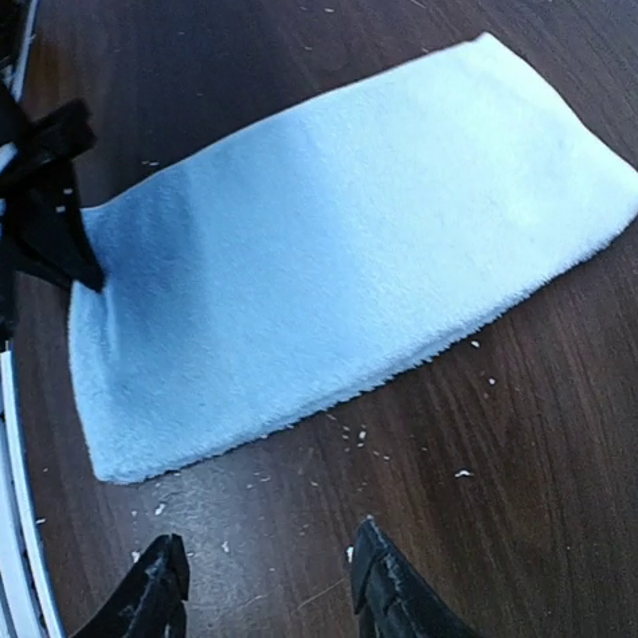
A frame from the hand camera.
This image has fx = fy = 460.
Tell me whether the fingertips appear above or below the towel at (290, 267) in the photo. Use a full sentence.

The fingertips appear below the towel at (290, 267) in the photo.

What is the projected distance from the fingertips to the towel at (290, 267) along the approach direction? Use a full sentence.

The forward offset of the towel at (290, 267) from the gripper's fingertips along the approach axis is 16.9 centimeters.

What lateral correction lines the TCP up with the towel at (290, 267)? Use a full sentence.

The left/right gap between the gripper fingers and the towel at (290, 267) measures 1.2 centimeters right.

